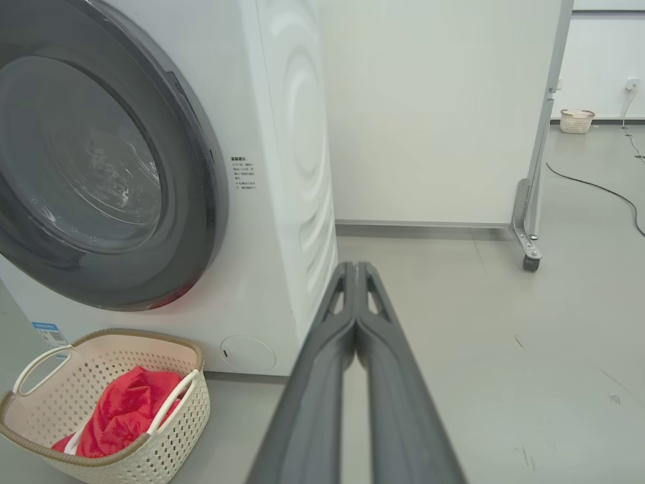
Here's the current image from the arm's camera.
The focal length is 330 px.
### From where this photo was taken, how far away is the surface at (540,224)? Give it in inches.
Approximately 42.7 inches

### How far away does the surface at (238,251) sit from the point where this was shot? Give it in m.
Approximately 0.494 meters

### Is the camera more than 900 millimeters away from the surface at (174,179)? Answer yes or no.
No

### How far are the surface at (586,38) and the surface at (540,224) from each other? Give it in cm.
Approximately 202.0 centimeters

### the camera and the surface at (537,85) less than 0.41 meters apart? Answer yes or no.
No

